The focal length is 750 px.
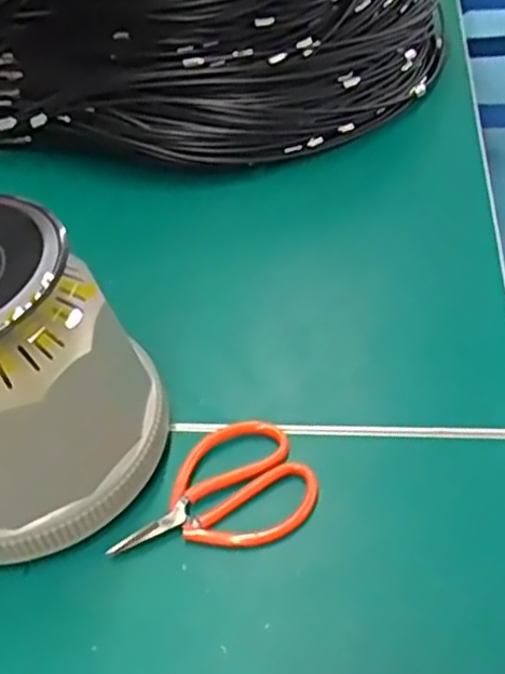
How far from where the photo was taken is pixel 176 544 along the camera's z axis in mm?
400

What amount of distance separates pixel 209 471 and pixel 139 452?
1.67 inches

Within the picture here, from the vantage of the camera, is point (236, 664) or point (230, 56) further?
point (230, 56)

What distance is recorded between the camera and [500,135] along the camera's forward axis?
179.2cm

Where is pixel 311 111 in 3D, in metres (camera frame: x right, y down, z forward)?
(0.049, -0.188, 0.626)

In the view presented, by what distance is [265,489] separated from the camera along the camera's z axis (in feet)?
1.371

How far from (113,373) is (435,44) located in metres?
0.530

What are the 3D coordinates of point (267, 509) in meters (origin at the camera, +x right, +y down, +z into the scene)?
(0.008, 0.095, 0.408)

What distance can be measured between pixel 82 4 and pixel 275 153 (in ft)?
0.661

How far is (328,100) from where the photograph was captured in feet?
2.055

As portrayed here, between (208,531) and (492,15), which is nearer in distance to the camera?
(208,531)

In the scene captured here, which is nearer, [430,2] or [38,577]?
[38,577]

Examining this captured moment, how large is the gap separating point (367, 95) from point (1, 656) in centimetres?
52.5

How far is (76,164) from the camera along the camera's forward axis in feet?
2.237

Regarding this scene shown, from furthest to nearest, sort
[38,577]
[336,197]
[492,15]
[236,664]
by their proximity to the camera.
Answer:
[492,15], [336,197], [38,577], [236,664]

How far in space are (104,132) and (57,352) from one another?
0.343 metres

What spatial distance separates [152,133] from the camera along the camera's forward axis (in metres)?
0.640

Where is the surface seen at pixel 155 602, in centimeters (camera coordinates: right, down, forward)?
(-5.0, 13.6, 38.2)

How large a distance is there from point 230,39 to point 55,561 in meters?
0.444

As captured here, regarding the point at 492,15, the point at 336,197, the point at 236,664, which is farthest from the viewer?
the point at 492,15

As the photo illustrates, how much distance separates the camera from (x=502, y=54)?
195.1 centimetres

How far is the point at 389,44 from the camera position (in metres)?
0.660

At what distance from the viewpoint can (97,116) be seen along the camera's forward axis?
0.646 metres
